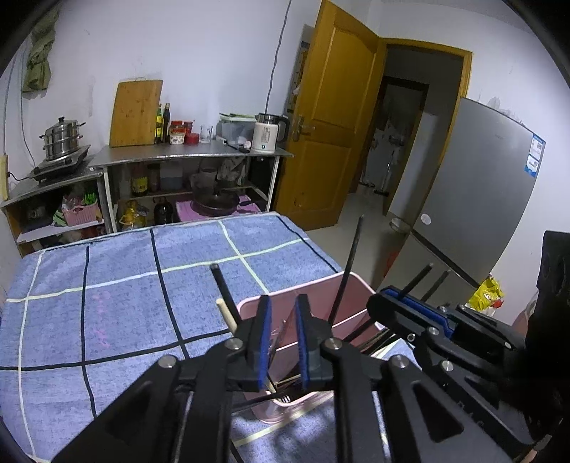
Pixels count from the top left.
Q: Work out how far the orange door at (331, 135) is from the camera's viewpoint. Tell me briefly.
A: 150.8 cm, roughly.
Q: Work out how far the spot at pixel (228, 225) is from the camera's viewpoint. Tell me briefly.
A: 51.9 cm, roughly.
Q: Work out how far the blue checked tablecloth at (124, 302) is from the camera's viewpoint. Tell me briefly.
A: 28.5 cm, roughly.
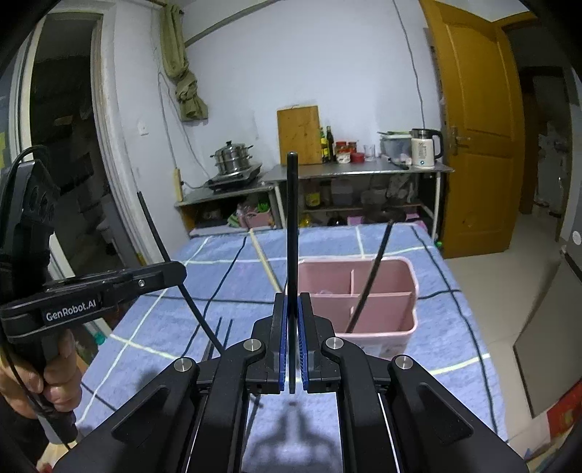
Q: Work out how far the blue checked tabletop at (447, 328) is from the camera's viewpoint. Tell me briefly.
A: 27.9 cm, roughly.
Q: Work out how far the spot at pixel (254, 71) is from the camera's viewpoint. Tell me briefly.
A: 130.8 cm, roughly.
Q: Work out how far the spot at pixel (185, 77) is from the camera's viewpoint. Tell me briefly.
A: 126.8 cm, roughly.
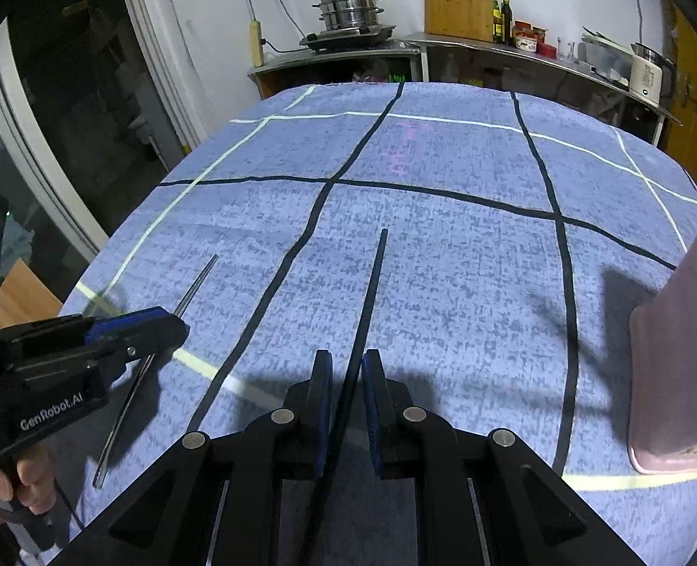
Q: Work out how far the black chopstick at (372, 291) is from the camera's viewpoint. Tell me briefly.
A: 14.9 cm, roughly.
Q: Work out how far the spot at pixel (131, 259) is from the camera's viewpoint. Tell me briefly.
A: 20.5 cm, roughly.
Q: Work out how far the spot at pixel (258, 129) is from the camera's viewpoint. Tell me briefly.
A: 32.6 cm, roughly.
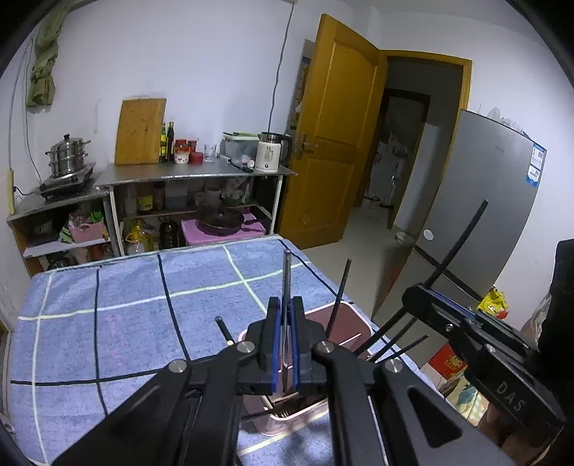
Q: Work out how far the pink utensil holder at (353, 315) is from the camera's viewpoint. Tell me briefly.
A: 26.0 cm, roughly.
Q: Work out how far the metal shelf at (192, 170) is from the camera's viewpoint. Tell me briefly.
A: 111.0 cm, roughly.
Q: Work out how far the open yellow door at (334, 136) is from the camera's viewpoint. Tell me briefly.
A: 148.4 cm, roughly.
